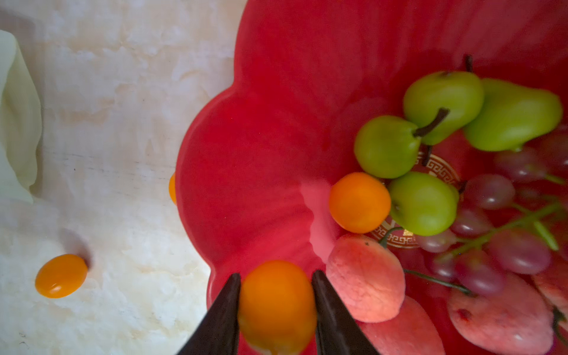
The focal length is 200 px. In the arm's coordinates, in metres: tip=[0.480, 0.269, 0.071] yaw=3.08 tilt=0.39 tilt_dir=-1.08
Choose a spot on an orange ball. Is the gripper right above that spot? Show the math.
Orange ball: pixel (277, 307)
Going straight down, the gripper lands at: (274, 283)
Offset right in the picture ≈ 0.005 m
Offset up in the picture ≈ 0.003 m
Picture right, in the arm's axes = (cos(yaw), sin(yaw)) = (cos(3.08), sin(3.08)) = (-0.998, 0.062)
Picture up, in the arm's axes = (-sin(yaw), cos(yaw)) = (-0.062, -0.998)
Move = offset right × picture right + offset up × picture up = 0.005 × (-0.998, 0.062) + 0.003 × (-0.062, -0.998) = (-0.005, -0.003) m
Goal = tip + move = (0.480, 0.269) + (-0.005, -0.003) = (0.475, 0.266) m
Length of the move = √((-0.005)² + (-0.003)²) = 0.006 m
Lined up (within 0.02 m)? 0.006 < 0.02, so yes
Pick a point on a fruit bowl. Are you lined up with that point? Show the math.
Fruit bowl: pixel (261, 123)
Going straight down, the gripper lands at: (274, 283)
Offset right in the picture ≈ -0.011 m
Offset up in the picture ≈ 0.070 m
Picture right, in the arm's axes = (cos(yaw), sin(yaw)) = (cos(3.08), sin(3.08)) = (-0.998, 0.062)
Picture up, in the arm's axes = (-sin(yaw), cos(yaw)) = (-0.062, -0.998)
Move = offset right × picture right + offset up × picture up = -0.011 × (-0.998, 0.062) + 0.070 × (-0.062, -0.998) = (0.007, -0.071) m
Goal = tip + move = (0.480, 0.269) + (0.007, -0.071) = (0.487, 0.198) m
Length of the move = √(0.007² + (-0.071)²) = 0.071 m
Lined up (within 0.02 m)? 0.071 ≥ 0.02, so no
